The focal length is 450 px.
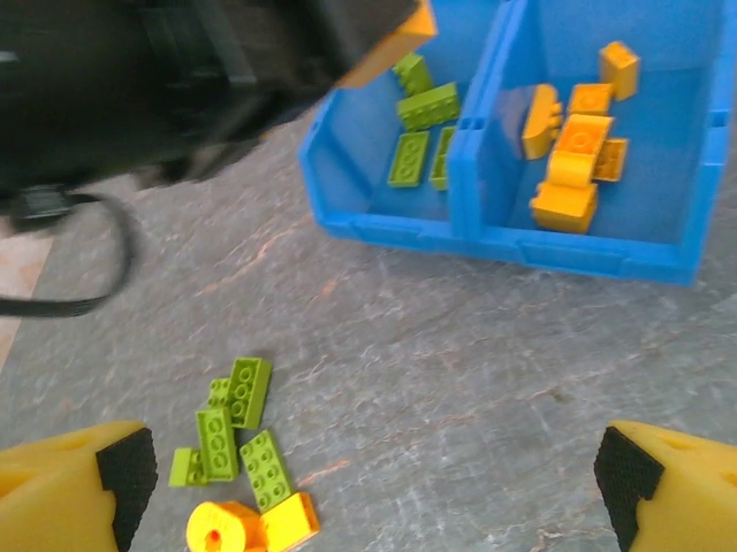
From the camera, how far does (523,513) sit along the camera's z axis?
1.002ft

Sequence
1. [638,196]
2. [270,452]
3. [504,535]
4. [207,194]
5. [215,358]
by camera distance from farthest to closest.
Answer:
1. [207,194]
2. [215,358]
3. [270,452]
4. [638,196]
5. [504,535]

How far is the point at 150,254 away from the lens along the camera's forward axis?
0.617 meters

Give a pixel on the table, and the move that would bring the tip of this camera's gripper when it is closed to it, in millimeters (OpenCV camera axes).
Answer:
(461,381), offset (71, 53, 270)

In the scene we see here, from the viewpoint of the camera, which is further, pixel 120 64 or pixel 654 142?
pixel 654 142

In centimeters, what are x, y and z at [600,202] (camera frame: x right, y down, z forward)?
(19.1, -5.8, 37.6)

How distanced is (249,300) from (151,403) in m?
0.156

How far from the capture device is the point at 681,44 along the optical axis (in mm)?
382

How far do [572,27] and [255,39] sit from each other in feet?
1.326

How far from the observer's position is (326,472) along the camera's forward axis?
0.376 metres

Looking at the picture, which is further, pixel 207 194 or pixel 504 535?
pixel 207 194

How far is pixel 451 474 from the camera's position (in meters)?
0.335

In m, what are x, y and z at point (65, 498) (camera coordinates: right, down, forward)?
(-0.047, 0.035, 0.068)

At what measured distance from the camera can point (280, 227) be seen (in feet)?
1.743

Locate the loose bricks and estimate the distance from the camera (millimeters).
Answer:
(266,472), 384 millimeters

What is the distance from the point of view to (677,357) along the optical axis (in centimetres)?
30.8

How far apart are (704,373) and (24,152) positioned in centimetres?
36.9

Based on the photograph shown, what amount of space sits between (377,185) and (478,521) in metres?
0.324

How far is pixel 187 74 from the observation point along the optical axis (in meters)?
0.103
